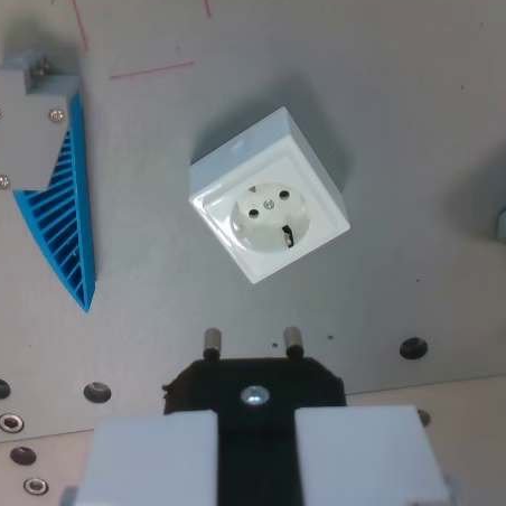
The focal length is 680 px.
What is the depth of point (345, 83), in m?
0.36
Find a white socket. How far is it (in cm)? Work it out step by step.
Pixel: (263, 191)
Edge pixels: (229, 142), (301, 254)
Apparent size = sqrt((301 - 229)**2 + (254 - 142)**2) = 133 px
True size ~ 7.0 cm
Depth = focal length * true size / apparent size = 680 * 7.0 / 133 = 35.8 cm
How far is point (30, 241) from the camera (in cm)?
40.0
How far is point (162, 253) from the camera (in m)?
0.40
